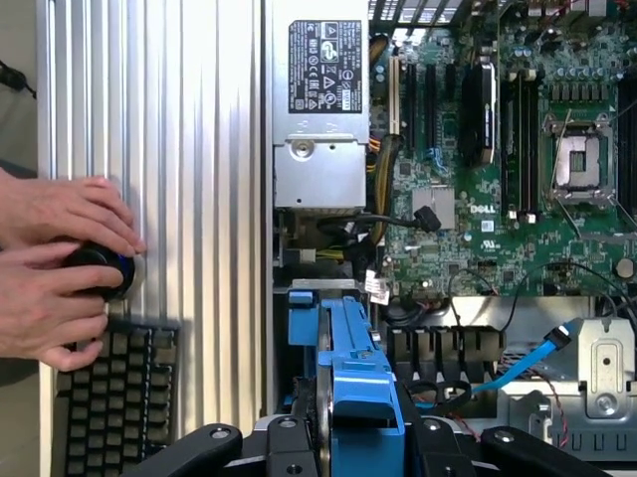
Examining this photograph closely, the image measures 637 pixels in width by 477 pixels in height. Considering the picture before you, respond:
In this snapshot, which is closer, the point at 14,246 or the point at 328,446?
the point at 328,446

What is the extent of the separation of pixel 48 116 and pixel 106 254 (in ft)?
0.62

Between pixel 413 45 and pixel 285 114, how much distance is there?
23.0 centimetres

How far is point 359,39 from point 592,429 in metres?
0.38

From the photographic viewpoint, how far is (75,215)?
0.38 m

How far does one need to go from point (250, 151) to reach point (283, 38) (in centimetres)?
18.5

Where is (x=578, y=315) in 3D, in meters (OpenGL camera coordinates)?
(0.290, -0.081, -0.432)

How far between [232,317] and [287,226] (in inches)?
7.19

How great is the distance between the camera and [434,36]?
1.363 feet

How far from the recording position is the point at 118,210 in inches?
15.85

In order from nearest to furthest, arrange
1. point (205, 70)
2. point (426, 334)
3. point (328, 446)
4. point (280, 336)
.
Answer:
1. point (328, 446)
2. point (280, 336)
3. point (426, 334)
4. point (205, 70)

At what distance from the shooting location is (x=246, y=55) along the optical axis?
438 millimetres

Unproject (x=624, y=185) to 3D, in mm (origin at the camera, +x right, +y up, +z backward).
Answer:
(326, 62, -411)

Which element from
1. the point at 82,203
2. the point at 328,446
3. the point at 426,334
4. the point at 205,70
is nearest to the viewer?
the point at 328,446

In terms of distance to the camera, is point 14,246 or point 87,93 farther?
point 87,93

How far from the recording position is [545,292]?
415 mm

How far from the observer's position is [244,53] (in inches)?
17.23

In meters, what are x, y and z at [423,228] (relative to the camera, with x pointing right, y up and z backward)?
(0.093, 0.013, -0.344)

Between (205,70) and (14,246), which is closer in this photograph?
(14,246)

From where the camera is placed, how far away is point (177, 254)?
440mm

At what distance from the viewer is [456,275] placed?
41.8 centimetres

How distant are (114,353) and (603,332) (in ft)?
1.52

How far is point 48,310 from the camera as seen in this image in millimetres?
337
